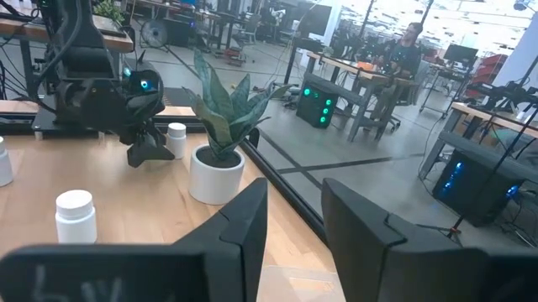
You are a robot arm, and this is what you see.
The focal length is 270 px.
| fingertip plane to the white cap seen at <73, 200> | 18 cm |
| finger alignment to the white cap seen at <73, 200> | left by 24 cm and down by 11 cm |
